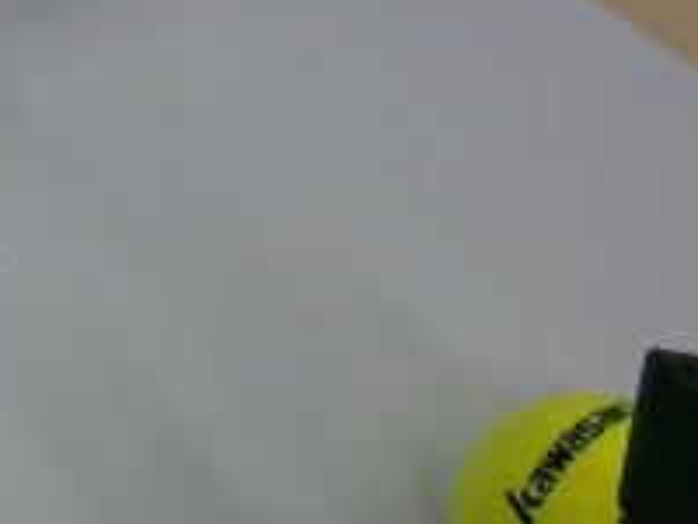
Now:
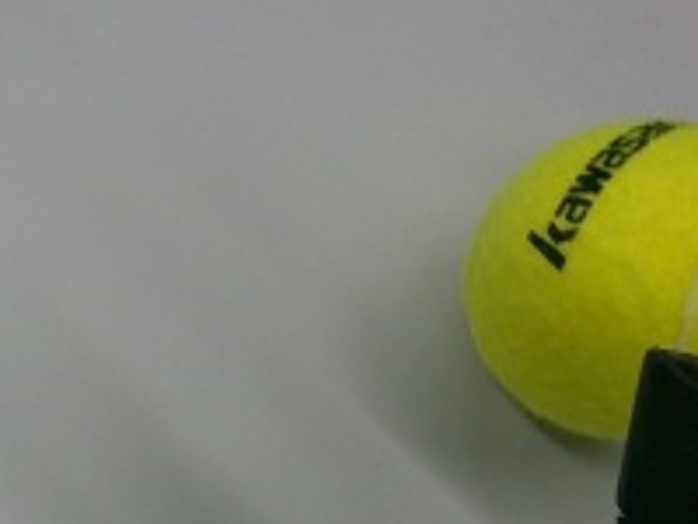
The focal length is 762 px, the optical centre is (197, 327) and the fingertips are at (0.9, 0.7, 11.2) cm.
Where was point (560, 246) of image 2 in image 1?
[529, 509]
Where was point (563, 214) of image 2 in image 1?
[534, 483]
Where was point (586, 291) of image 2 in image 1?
out of view
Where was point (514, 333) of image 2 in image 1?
out of view
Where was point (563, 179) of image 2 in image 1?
[536, 449]
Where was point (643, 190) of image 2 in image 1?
[596, 476]
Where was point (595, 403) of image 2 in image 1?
out of view
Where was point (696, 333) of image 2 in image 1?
out of view
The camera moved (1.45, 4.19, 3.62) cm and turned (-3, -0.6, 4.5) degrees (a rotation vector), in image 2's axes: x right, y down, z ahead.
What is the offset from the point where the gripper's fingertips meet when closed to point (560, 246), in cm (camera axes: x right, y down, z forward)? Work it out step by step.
Match in image 1: (529, 509)
Lens distortion: small
With the camera's turn undone = (529, 509) rotated by (3, 0.6, -4.5) degrees = (547, 441)
Parallax in y = 441 - 246 = 195 px
Pixels from centre = 441 - 327 = 114 px
Depth = (focal length * move down - pixels from centre * move ahead) / parallax = (762 * 4.19 - 114 * 3.62) / 195 = (3192.78 - 412.68) / 195 = 2780.1 / 195 = 14.3 cm
Right of the camera = (x - centre x) * depth / focal length = (560 - 197) * 14.3 / 762 = 6.8 cm
Down from the camera = (y - centre y) * depth / focal length = (246 - 327) * 14.3 / 762 = -1.5 cm
From the fingertips = (right, down, depth) - fingertips = (6.8, -1.5, 14.3) - (0.9, 0.7, 11.2) = (5.9, -2.2, 3.1) cm
Between the fingers? no
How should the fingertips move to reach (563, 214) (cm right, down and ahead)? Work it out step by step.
Match in image 1: (534, 483)
Lens distortion: small
With the camera's turn undone = (534, 483) rotated by (3, 0.6, -4.5) degrees = (550, 415)
Parallax in y = 415 - 214 = 201 px
Pixels from centre = 415 - 327 = 88 px
Depth = (focal length * move down - pixels from centre * move ahead) / parallax = (762 * 4.19 - 88 * 3.62) / 201 = (3192.78 - 318.56) / 201 = 2874.22 / 201 = 14.3 cm
Right of the camera = (x - centre x) * depth / focal length = (563 - 197) * 14.3 / 762 = 6.9 cm
Down from the camera = (y - centre y) * depth / focal length = (214 - 327) * 14.3 / 762 = -2.1 cm
From the fingertips = (right, down, depth) - fingertips = (6.9, -2.1, 14.3) - (0.9, 0.7, 11.2) = (6.0, -2.8, 3.1) cm
Between the fingers? no
